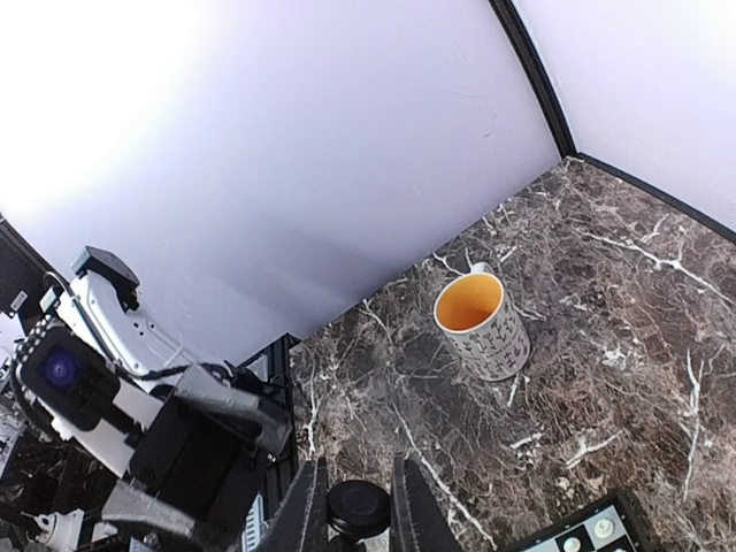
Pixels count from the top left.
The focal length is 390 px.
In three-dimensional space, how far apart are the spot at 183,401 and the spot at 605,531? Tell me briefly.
Somewhere around 0.366 m.
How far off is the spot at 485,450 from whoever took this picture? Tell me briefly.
0.417 m, roughly.
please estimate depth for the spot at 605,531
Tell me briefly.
Close to 0.258 m.
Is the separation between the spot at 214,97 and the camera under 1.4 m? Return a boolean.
true
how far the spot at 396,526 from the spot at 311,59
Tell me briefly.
About 0.661 m, straight-line.
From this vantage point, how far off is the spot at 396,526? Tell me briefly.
Looks like 0.067 m.
